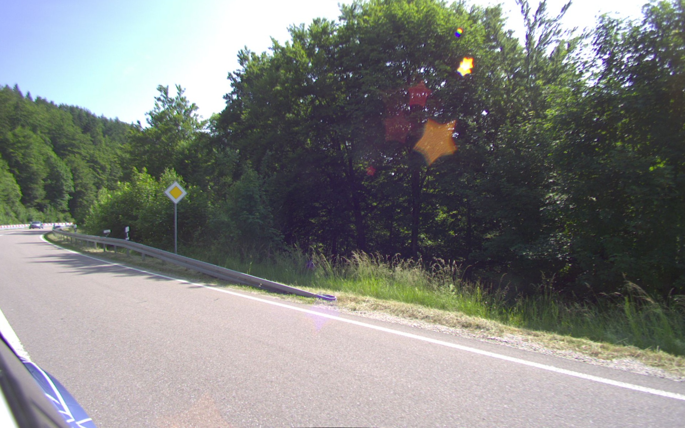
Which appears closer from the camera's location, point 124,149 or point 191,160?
point 191,160

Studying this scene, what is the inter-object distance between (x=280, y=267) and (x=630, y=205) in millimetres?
10818

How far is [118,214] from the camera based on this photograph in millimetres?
23063

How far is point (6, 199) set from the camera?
71.2 meters

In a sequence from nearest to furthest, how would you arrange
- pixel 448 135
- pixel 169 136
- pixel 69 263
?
pixel 69 263 < pixel 448 135 < pixel 169 136

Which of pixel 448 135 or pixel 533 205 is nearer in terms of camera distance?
pixel 533 205

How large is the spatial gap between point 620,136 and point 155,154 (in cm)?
5442

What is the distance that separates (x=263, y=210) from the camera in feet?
47.0

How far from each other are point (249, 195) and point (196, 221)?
5.64 metres

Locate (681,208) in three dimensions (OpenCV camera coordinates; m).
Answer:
(8.00, -0.10, 8.26)

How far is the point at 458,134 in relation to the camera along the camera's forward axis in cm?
1788

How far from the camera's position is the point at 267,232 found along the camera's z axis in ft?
47.9

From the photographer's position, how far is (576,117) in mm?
9794

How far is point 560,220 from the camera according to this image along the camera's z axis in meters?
12.6

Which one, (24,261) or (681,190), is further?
(24,261)

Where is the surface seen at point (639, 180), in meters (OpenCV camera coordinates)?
(7.37, -0.77, 8.69)

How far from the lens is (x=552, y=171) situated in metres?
13.2

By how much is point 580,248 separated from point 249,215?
38.0 ft

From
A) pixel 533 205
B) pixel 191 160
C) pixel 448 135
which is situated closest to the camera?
pixel 533 205

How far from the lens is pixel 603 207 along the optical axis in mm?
10711

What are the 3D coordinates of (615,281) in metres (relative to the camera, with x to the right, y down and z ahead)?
(7.93, 1.92, 10.14)

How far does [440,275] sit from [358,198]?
8.47 metres

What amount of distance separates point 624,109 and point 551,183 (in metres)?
4.91
